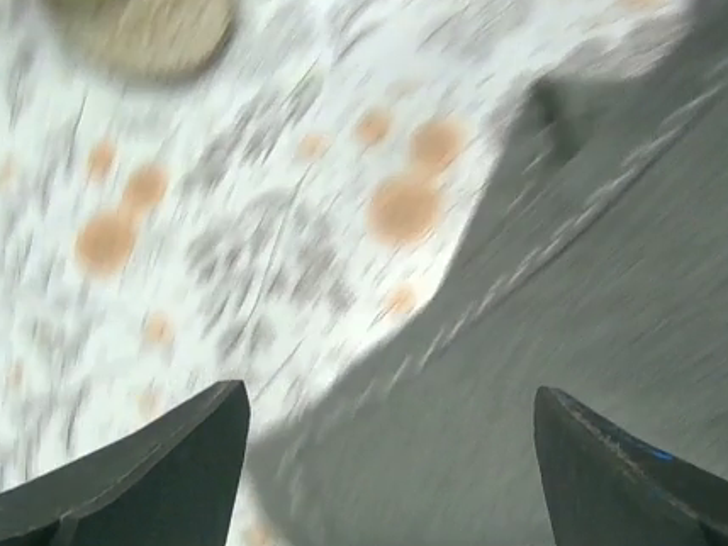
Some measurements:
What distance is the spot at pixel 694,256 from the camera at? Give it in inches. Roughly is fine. around 13 inches
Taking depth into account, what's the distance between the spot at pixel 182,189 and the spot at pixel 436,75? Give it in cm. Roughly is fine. around 16 centimetres
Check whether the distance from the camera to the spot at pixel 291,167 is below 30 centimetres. no
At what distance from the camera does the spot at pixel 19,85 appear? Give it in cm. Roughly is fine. around 46 centimetres
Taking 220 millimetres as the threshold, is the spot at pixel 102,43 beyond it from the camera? yes
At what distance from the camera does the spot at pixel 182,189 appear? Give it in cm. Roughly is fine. around 41 centimetres
